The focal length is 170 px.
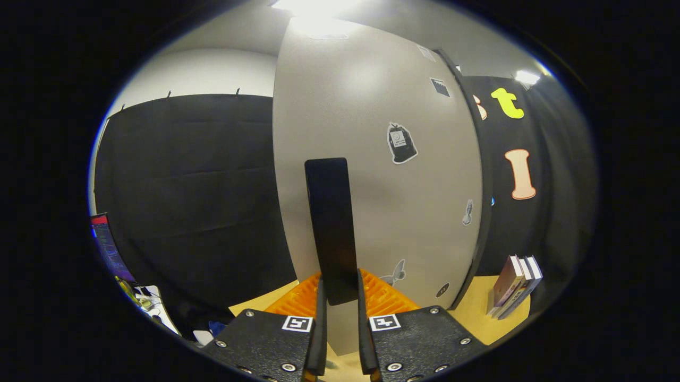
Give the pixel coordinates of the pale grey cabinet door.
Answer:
[372,159]

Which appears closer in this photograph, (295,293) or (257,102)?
(295,293)

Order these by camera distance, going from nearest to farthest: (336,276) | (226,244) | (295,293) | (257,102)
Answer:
(295,293) < (336,276) < (226,244) < (257,102)

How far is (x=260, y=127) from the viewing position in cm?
98.4

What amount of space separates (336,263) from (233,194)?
95.4 cm

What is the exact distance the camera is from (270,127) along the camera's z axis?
103.9 cm

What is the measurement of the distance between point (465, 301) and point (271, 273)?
1.068 meters

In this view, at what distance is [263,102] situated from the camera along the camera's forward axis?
1.000 meters

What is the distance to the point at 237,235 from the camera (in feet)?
2.726

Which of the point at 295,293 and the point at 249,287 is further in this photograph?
the point at 249,287

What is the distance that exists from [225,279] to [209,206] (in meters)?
0.490

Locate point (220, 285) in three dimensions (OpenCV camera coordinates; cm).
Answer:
(-71.4, 57.9, 67.8)

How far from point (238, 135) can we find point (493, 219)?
1.588 meters

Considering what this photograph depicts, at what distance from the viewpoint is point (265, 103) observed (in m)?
1.010

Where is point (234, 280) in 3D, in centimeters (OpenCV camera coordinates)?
(-64.5, 55.6, 75.1)

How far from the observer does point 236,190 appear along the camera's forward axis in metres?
0.857

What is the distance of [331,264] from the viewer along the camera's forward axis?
0.122 meters

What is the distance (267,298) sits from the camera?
57.9 cm
